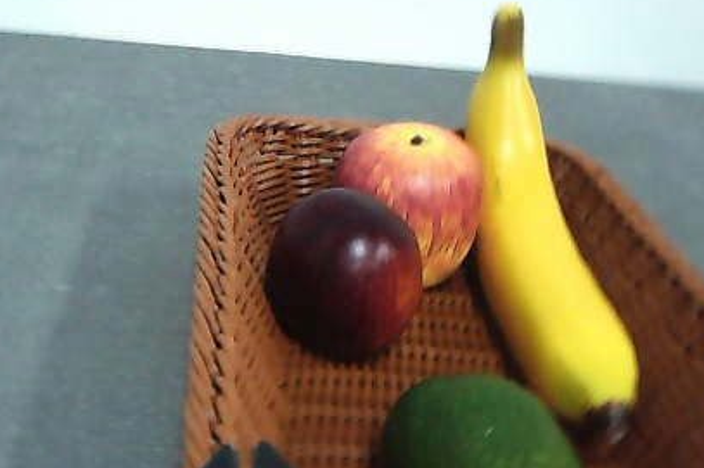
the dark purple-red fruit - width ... 0.06 meters
